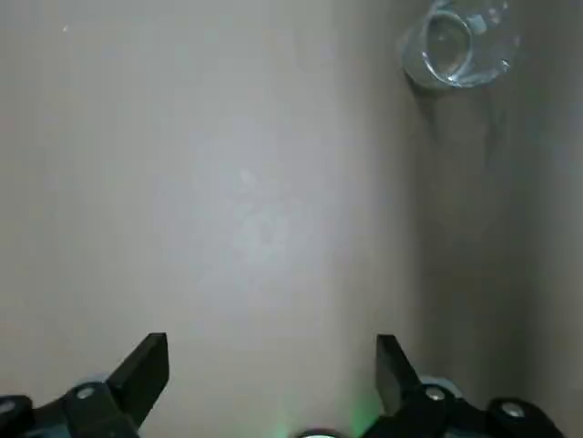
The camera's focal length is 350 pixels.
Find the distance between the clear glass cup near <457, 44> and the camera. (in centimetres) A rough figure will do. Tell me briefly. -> Looks like 44 cm.
